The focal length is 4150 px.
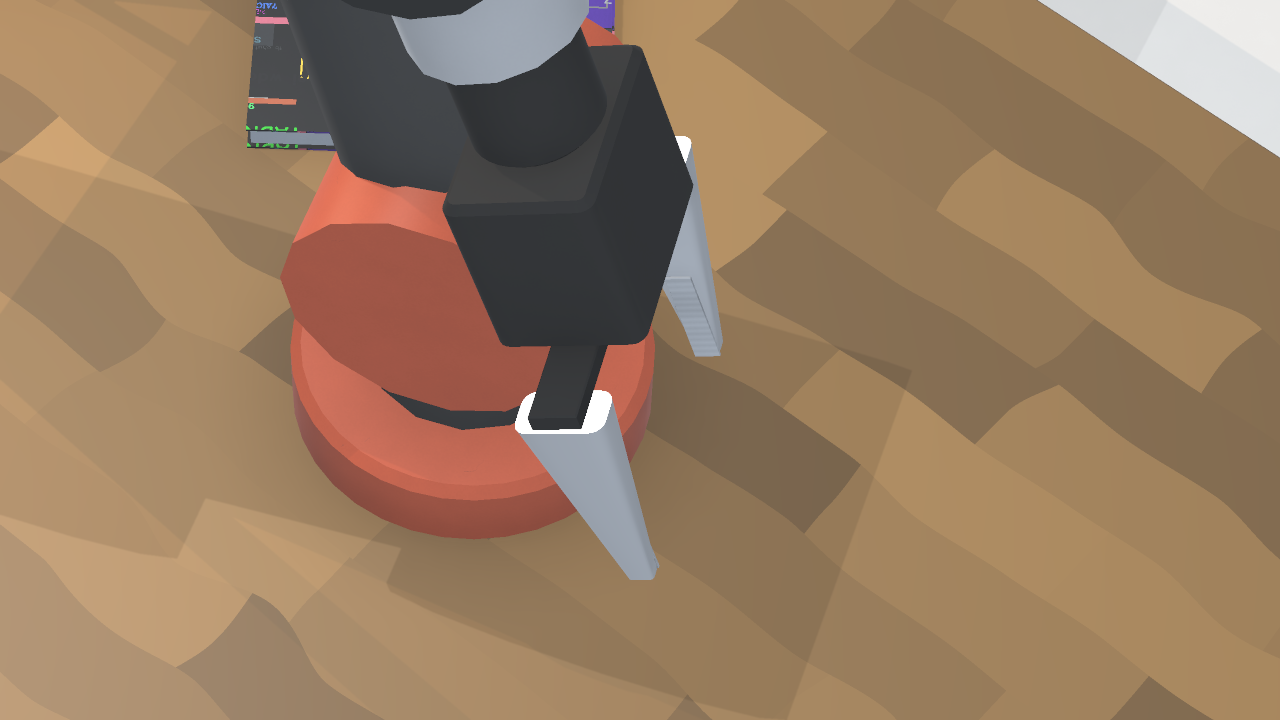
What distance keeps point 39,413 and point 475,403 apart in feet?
0.634

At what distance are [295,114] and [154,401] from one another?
0.141 meters

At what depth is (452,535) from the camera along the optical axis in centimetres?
156.3

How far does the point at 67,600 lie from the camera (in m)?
1.547

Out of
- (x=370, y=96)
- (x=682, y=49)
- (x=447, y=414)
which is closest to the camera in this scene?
(x=370, y=96)

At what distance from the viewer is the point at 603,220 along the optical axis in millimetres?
1153

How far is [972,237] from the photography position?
1.659m

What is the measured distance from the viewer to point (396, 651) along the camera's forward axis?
5.051ft

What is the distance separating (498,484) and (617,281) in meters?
0.384

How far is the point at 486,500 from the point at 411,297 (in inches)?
4.39

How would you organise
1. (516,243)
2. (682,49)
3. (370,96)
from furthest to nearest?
(682,49)
(370,96)
(516,243)

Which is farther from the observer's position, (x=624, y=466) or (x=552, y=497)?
(x=552, y=497)

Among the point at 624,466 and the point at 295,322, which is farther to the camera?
the point at 295,322

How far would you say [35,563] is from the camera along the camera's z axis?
1555 millimetres

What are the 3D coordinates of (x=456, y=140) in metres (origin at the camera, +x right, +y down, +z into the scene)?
(-0.063, -0.075, 1.423)

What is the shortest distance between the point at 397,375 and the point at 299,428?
0.095 m

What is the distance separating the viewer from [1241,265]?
1.656m

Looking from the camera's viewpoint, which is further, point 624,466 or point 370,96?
point 370,96

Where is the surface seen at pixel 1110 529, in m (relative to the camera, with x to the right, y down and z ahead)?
(0.180, 0.065, 1.582)

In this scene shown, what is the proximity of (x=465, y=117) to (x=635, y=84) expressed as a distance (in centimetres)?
5.4

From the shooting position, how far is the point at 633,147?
1.176m

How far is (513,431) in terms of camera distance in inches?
61.23

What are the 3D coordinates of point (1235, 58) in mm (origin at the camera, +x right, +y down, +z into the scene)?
(362, -183, 2519)
